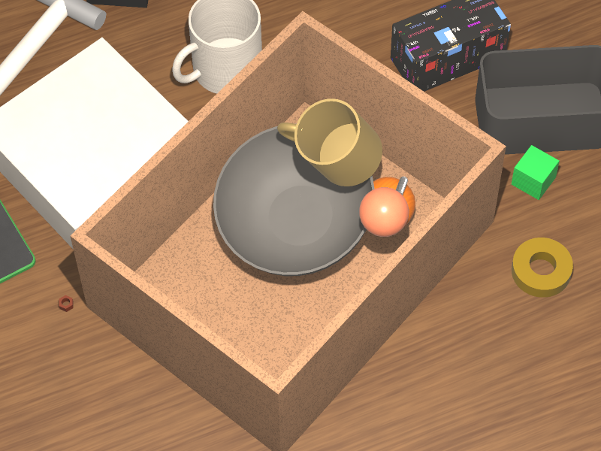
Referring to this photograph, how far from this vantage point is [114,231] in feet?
6.624

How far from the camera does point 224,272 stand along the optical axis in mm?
2129

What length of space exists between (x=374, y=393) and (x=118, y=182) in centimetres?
39.4

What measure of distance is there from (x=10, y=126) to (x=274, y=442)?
51.3cm

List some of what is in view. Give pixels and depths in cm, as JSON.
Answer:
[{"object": "block", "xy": [535, 172], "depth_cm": 215.3}]

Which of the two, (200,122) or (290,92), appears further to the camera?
(290,92)

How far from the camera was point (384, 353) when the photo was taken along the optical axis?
6.811ft

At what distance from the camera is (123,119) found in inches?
85.06

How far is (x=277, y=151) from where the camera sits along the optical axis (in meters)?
2.151

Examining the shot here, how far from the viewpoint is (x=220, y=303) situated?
210.8cm

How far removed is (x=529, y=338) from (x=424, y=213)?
0.205 metres

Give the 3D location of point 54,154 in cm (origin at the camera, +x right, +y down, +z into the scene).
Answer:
(-29.5, -8.5, 213.6)

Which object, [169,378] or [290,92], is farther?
[290,92]

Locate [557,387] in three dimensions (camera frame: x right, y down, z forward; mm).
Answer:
(296, 186, 2052)

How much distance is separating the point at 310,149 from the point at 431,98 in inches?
6.04

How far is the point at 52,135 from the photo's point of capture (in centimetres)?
214.9

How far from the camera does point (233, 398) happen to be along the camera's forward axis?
6.480 feet
